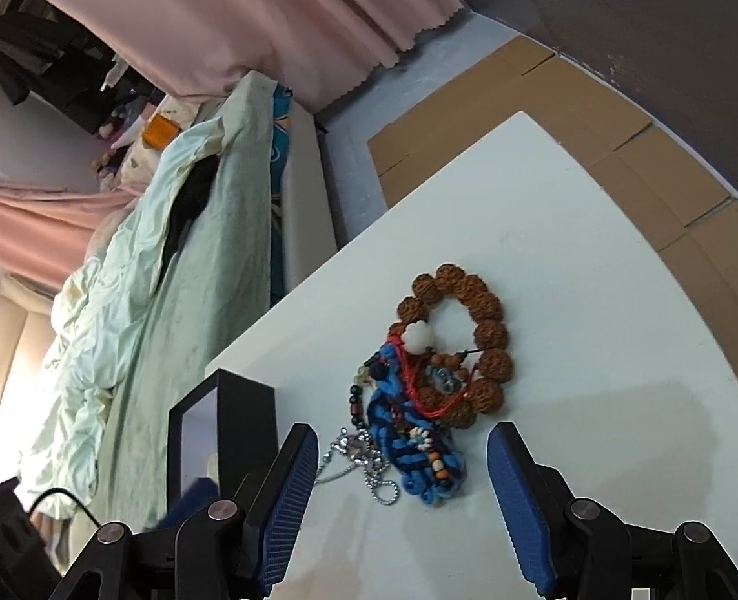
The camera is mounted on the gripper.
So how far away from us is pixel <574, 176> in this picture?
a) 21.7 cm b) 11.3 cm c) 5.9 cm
a
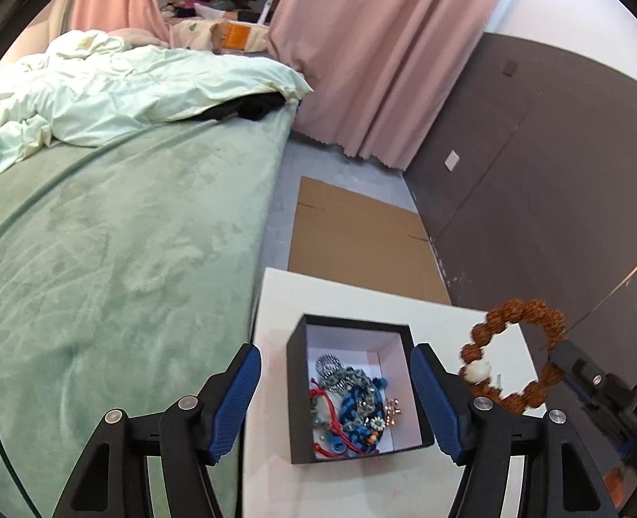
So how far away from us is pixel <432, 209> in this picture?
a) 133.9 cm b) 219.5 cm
a
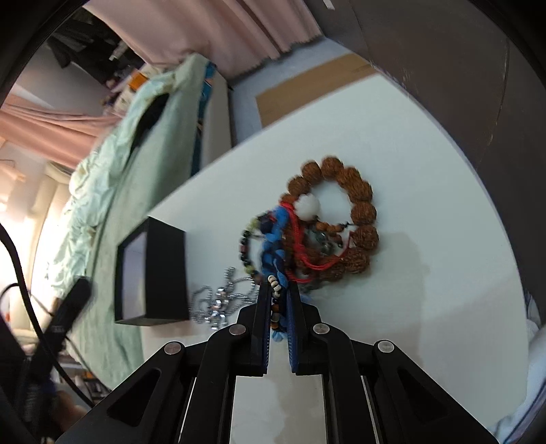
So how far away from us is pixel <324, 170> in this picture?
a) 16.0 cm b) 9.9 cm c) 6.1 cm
a
